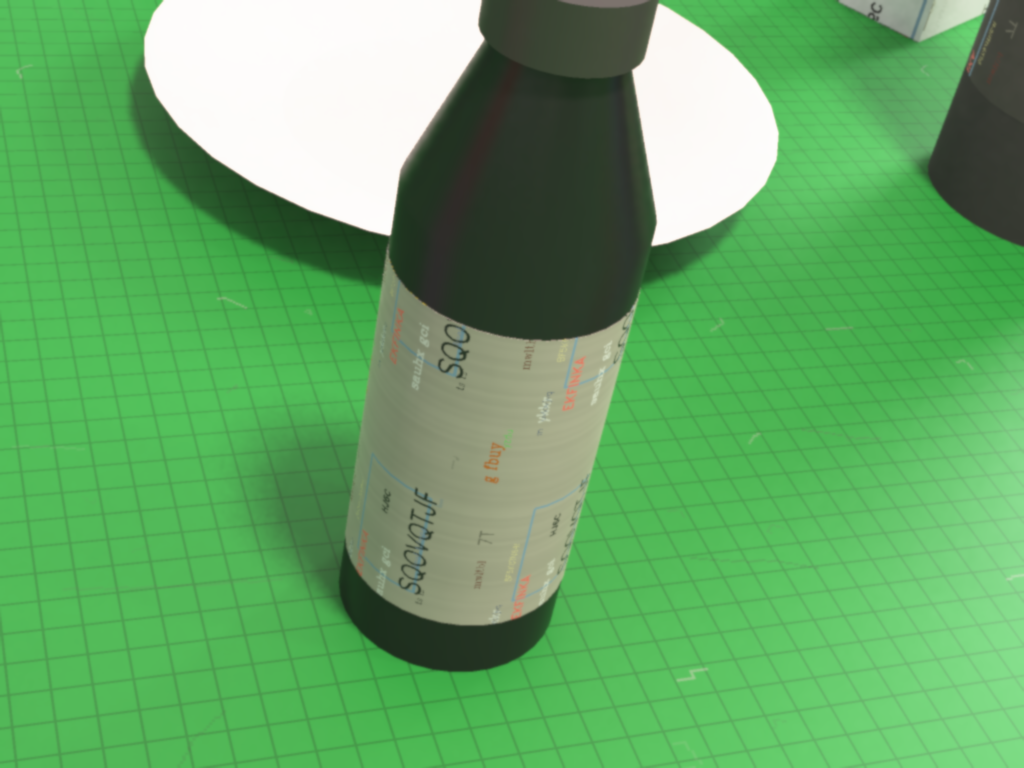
Input: What is the depth separation between the point at (769, 590) and the point at (400, 147), the farther of the two?
A. 5 in
B. 3 in
Output: A. 5 in
Input: Which lies at the greater depth: the point at (476, 190) or the point at (821, 502)?
A. the point at (821, 502)
B. the point at (476, 190)
Output: A. the point at (821, 502)
Input: Next: the point at (839, 691) or the bottle located at (500, 334), which is closer to the camera?
A. the bottle located at (500, 334)
B. the point at (839, 691)
Output: A. the bottle located at (500, 334)
Input: whats closer to the camera the point at (619, 89) or the point at (970, 289)
A. the point at (970, 289)
B. the point at (619, 89)
Output: B. the point at (619, 89)
Input: How much distance lies between the point at (400, 147) and the bottle located at (500, 334), point to point?
A. 18 in
B. 9 in
Output: B. 9 in
